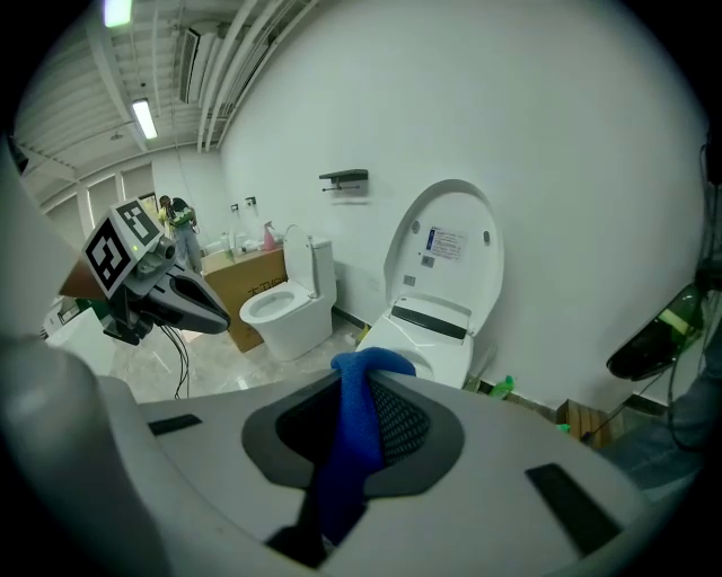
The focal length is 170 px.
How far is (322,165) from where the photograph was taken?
0.973 metres

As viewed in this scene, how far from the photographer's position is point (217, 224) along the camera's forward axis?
125.06 inches

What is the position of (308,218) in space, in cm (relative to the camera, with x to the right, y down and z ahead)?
(-40.9, -55.1, 127.9)

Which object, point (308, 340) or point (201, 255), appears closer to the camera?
point (308, 340)

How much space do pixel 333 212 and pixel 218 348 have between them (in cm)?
141.0

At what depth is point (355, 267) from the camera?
1.129 metres

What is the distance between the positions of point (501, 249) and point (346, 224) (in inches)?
33.04

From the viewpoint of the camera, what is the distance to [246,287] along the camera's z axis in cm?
102.9

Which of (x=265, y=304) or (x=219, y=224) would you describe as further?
(x=219, y=224)

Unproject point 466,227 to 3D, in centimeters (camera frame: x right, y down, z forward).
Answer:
(38.6, -21.7, 54.1)

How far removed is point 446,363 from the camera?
528 millimetres

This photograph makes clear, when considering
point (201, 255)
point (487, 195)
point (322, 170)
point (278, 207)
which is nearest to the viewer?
point (487, 195)

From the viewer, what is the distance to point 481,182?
494 millimetres

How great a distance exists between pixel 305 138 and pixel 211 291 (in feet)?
4.393

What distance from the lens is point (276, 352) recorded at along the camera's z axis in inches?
40.81

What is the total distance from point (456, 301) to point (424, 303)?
13.2 centimetres

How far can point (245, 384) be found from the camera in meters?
0.894

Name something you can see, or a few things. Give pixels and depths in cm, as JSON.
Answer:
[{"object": "blue cloth", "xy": [359, 417], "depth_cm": 7.8}]
